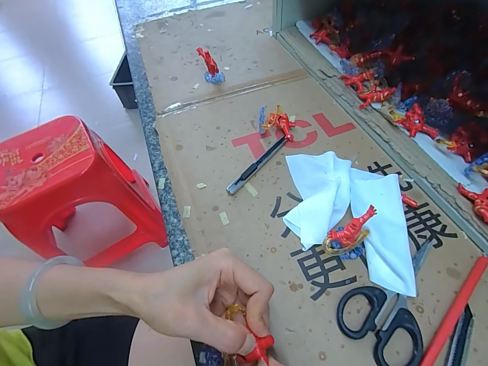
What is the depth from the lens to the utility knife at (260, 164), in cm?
32.8
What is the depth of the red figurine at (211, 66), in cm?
42.6
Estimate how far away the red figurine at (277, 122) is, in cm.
35.5
